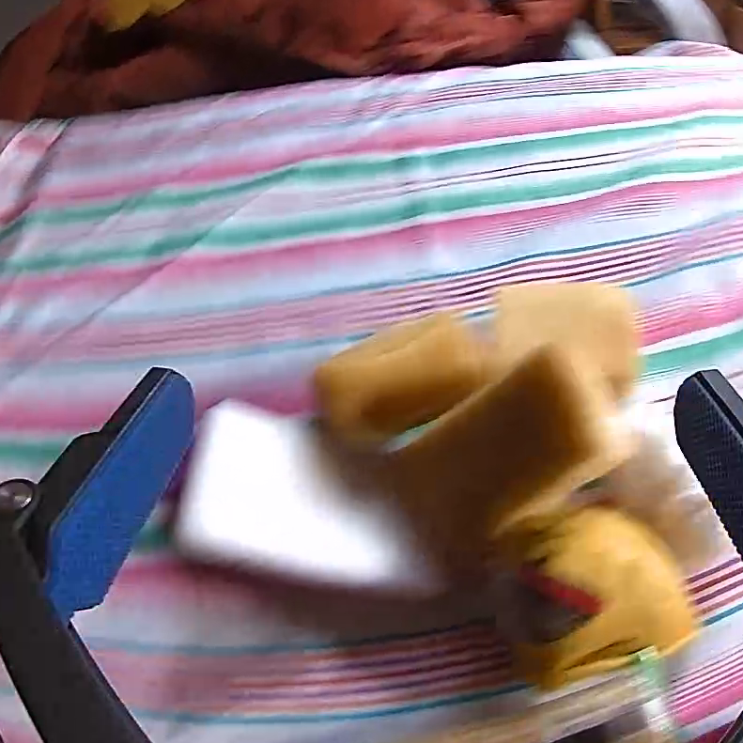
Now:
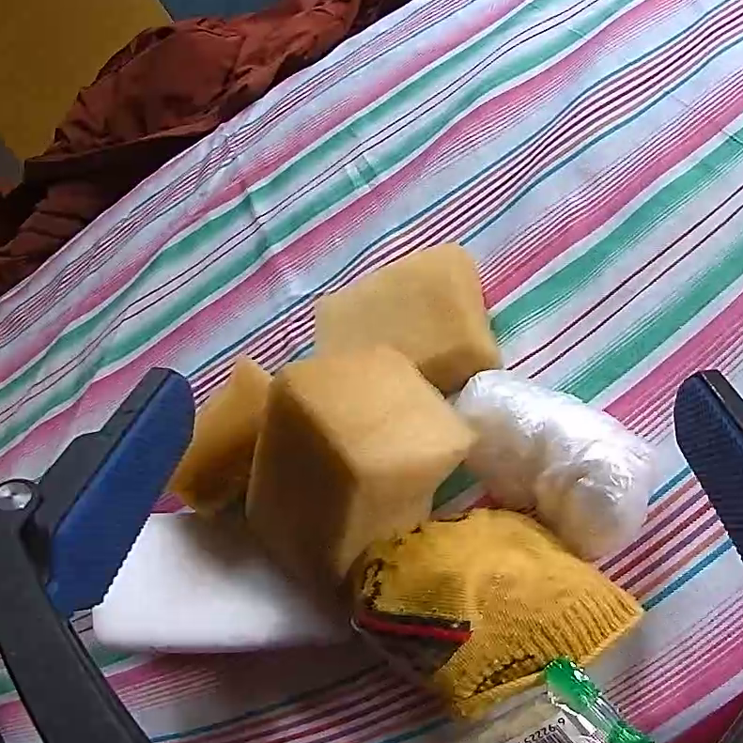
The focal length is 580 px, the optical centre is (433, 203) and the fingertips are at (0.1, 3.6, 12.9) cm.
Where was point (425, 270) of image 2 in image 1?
[599, 300]
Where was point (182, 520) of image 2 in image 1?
[318, 438]
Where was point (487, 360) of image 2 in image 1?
[630, 392]
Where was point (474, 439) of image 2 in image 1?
[629, 453]
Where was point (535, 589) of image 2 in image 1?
[659, 584]
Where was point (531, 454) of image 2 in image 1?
[665, 479]
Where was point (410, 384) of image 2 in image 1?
[595, 391]
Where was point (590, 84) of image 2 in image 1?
[740, 208]
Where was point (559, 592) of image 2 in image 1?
[667, 591]
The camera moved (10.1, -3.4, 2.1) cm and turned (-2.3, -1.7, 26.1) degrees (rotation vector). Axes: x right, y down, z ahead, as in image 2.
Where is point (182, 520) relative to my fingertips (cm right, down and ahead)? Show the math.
Match in image 1: (318, 438)
Lens distortion: too large to triangulate
Depth ≈ 18.6 cm
Right of the camera ≈ -9.8 cm
Down from the camera ≈ 12.4 cm
Offset = (right, down, depth) − fingertips = (-9.8, 12.4, 18.6) − (0.1, 3.6, 12.9) = (-9.9, 8.8, 5.7) cm
If I closed now, would that point be between the fingertips? no
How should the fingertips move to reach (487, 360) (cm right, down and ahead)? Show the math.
Match in image 1: (630, 392)
Lens distortion: too large to triangulate
Depth ≈ 21.8 cm
Right of the camera ≈ 2.1 cm
Down from the camera ≈ 6.1 cm
Offset = (right, down, depth) − fingertips = (2.1, 6.1, 21.8) − (0.1, 3.6, 12.9) = (2.0, 2.5, 8.9) cm
If I closed now, would that point be between the fingertips? no
